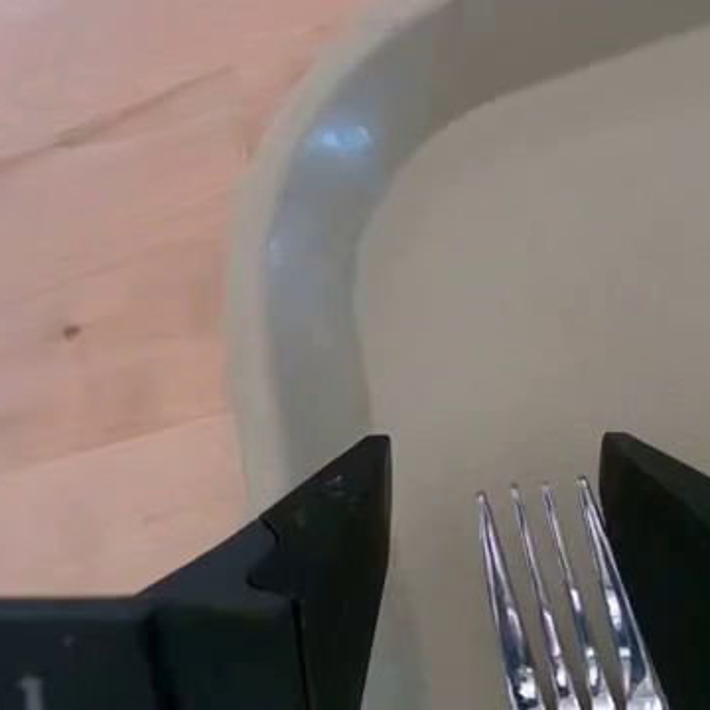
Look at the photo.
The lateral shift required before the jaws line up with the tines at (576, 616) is 1.5 cm right.
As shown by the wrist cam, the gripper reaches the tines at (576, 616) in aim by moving down.
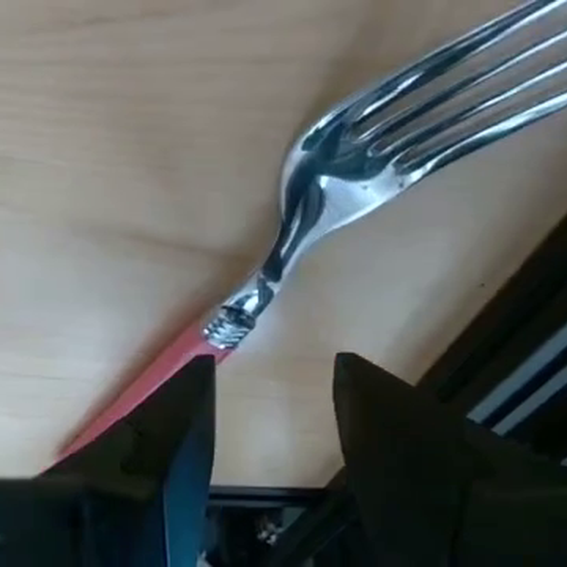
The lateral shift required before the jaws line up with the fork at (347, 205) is 1.3 cm right.
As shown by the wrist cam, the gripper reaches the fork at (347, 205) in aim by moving up.
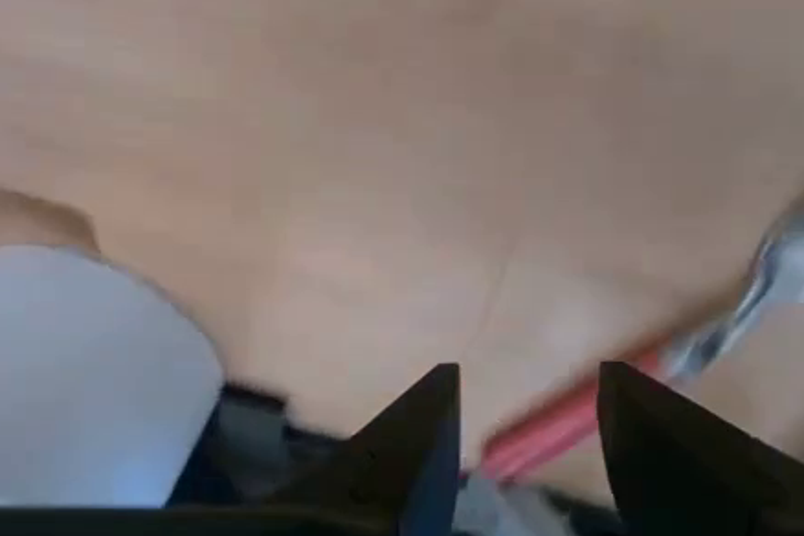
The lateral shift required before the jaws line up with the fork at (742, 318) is 6.5 cm right.
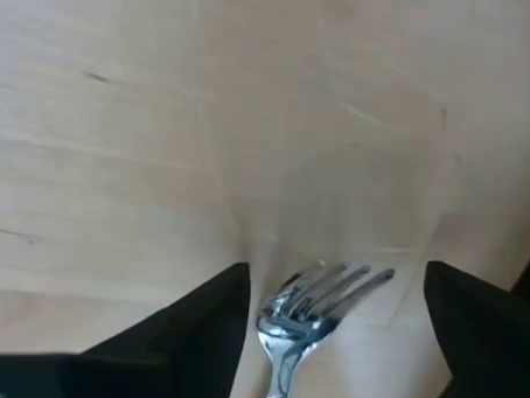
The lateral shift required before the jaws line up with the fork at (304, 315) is 0.9 cm left.
